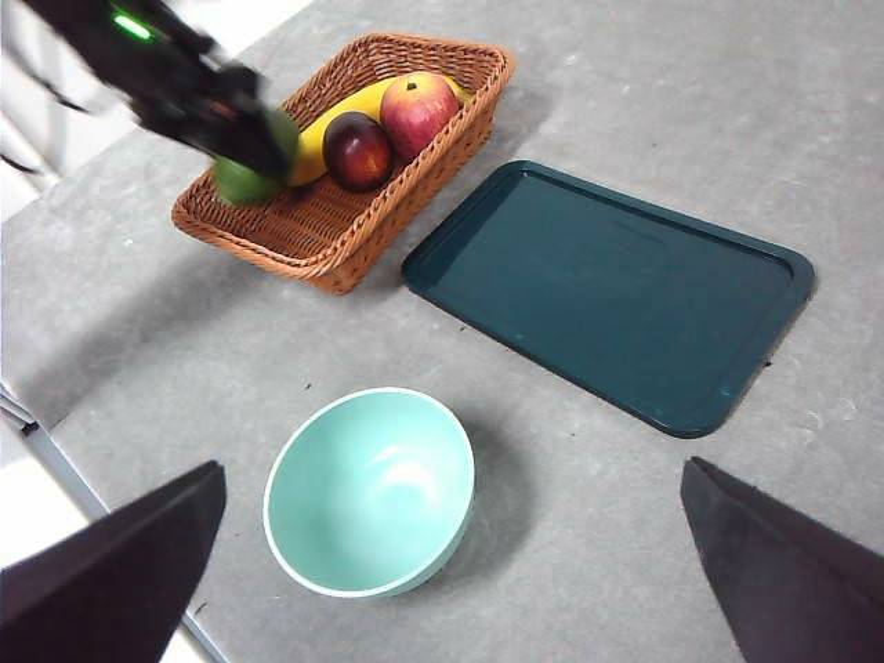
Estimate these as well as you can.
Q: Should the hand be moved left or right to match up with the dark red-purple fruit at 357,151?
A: I'd say left.
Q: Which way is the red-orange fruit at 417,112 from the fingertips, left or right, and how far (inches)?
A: 1.1 inches left.
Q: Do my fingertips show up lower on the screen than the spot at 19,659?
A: No.
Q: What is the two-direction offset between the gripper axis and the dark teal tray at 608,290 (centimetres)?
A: It's 11.1 centimetres right and 6.4 centimetres down.
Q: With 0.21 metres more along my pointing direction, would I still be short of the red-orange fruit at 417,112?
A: Yes
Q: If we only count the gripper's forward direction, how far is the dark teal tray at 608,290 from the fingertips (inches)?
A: The dark teal tray at 608,290 is 12.7 inches ahead.
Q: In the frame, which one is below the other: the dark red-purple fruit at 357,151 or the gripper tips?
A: The gripper tips appear below the dark red-purple fruit at 357,151 in the frame.
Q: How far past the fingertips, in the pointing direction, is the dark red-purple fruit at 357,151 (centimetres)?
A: Approximately 43.9 centimetres.
